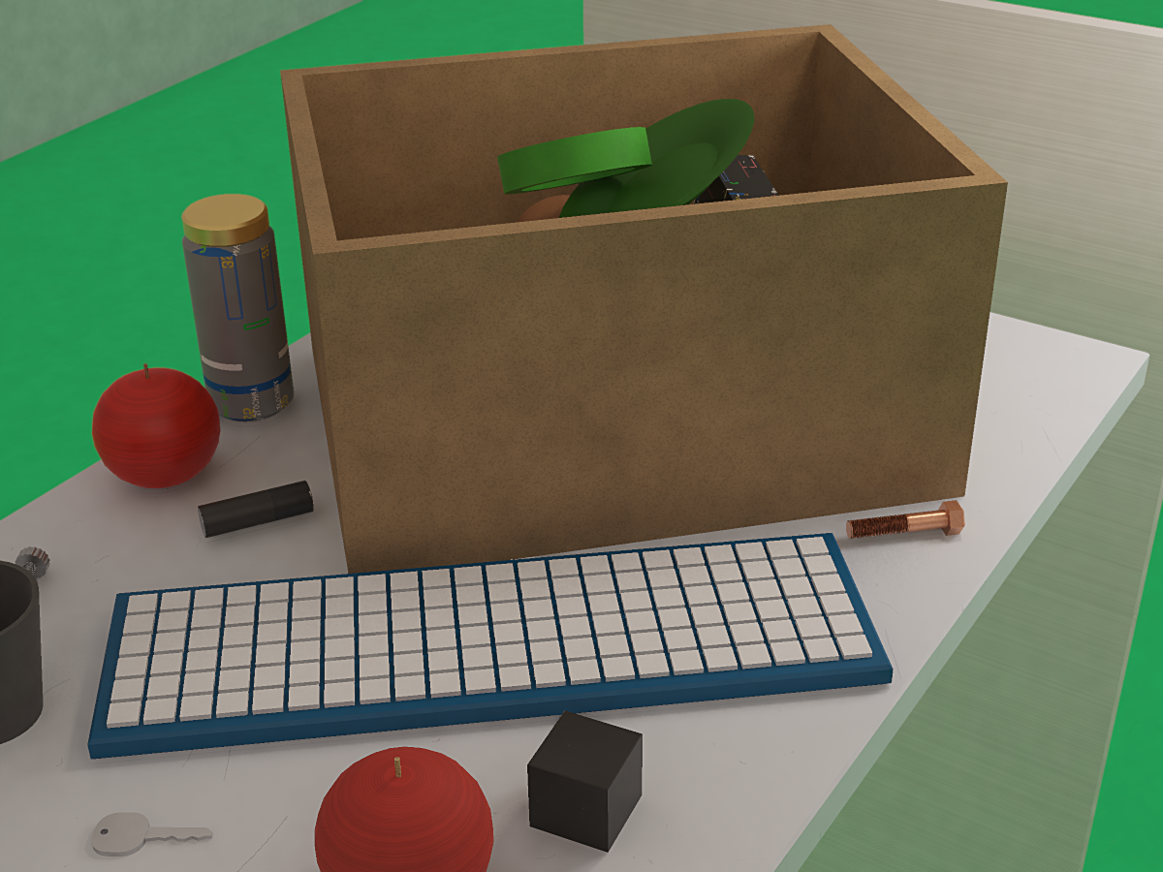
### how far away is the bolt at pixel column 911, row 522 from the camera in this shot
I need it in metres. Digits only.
1.006

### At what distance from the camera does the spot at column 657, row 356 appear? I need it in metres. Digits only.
0.945

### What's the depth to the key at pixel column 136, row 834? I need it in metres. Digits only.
0.804

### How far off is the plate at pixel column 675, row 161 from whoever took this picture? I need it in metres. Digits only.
1.074

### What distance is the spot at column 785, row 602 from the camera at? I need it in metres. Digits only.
0.938

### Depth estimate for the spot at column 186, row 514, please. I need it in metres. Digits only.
1.045

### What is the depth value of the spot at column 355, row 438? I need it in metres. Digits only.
0.930

